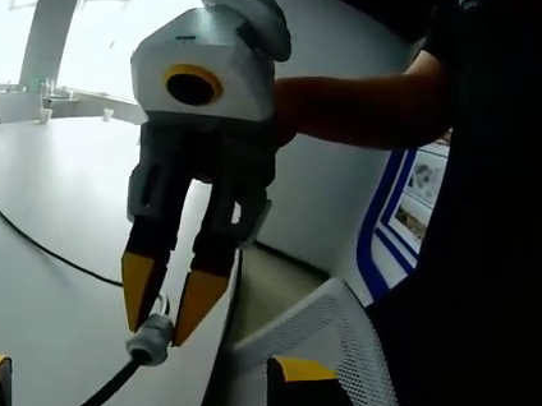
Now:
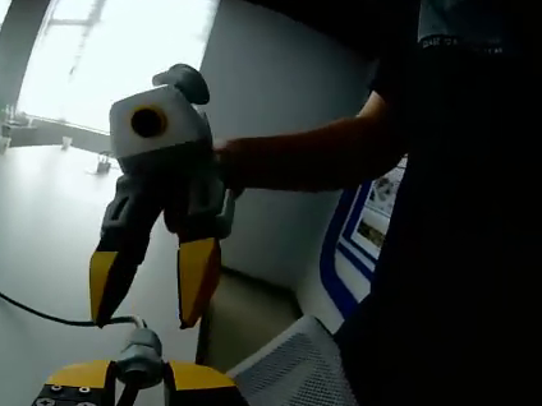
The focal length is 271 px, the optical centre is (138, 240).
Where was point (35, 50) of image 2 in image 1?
[72, 25]
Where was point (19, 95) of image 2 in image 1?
[59, 69]
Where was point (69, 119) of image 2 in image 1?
[111, 92]
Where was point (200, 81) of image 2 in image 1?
moved
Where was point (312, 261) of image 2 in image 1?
[349, 242]
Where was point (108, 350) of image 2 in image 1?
hidden
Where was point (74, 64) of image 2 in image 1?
[114, 38]
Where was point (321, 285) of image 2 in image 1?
[356, 266]
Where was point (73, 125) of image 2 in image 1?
[115, 98]
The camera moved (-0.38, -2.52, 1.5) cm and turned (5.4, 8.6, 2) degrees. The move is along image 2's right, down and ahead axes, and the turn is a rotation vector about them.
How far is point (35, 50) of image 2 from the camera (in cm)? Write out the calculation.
In image 1: (72, 25)
Lens distortion: too large to triangulate
Estimated depth ≈ 241.1 cm
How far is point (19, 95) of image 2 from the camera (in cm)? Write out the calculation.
In image 1: (59, 69)
Lens distortion: too large to triangulate
Estimated depth ≈ 260.3 cm
